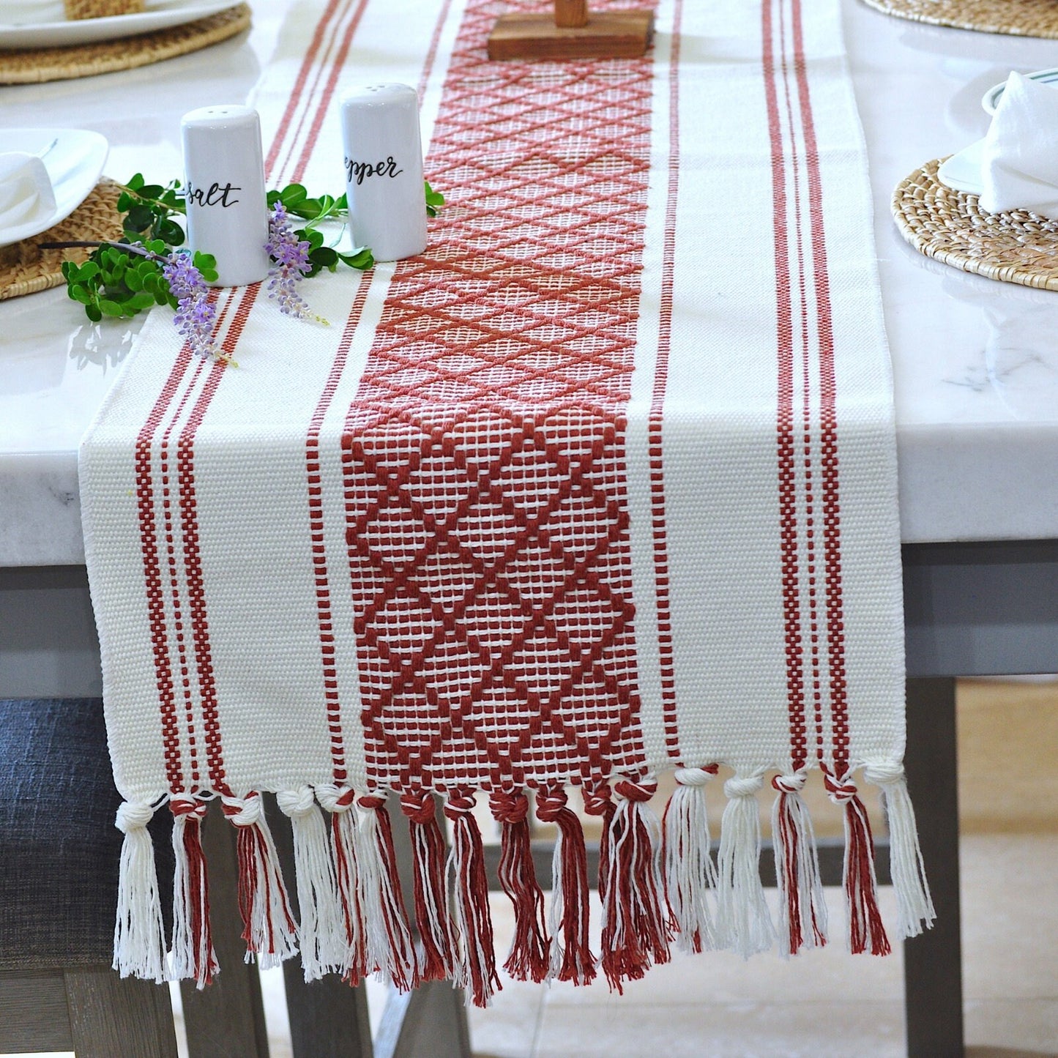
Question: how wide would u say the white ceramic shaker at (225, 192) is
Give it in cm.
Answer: 3.5 cm

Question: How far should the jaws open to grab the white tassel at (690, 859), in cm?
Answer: 1.9 cm

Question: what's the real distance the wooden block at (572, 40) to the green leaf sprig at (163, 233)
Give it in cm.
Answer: 39.5 cm

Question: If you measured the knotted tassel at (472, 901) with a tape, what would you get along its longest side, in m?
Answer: 0.092 m

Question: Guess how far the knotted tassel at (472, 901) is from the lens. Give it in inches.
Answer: 38.9 in

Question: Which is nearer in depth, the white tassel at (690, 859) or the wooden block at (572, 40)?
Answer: the white tassel

